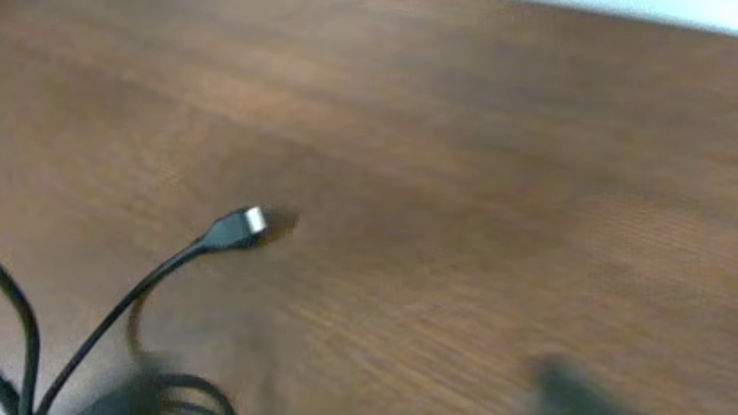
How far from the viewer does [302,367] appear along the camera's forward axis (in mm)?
316

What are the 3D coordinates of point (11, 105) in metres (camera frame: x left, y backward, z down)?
(0.327, -0.515, -0.093)

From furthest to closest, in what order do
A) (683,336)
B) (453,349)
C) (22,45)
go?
(22,45)
(453,349)
(683,336)

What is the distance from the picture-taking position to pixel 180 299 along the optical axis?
36.1 cm

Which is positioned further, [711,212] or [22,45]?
[22,45]

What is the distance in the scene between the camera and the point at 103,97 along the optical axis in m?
0.474

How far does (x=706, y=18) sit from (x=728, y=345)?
0.583 feet

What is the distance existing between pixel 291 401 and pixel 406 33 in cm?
24.5

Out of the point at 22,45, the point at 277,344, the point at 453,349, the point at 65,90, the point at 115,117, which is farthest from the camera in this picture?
the point at 22,45

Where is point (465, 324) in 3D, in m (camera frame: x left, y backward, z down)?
(-0.048, -0.298, 0.058)

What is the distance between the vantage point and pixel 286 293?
0.338 meters

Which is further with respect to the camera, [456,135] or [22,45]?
[22,45]

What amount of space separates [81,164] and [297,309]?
0.235m

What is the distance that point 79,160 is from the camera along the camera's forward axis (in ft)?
1.473

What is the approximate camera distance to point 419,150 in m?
0.351

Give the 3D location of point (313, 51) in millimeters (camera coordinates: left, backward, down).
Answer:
(41, -416, -113)

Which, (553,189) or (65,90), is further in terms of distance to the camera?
(65,90)

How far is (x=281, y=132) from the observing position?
39.4 centimetres

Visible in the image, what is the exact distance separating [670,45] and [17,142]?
0.501m

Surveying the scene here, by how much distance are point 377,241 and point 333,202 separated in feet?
0.135

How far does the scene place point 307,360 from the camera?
317 millimetres

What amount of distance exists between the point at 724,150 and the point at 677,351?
0.344ft

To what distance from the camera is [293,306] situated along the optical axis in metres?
0.333
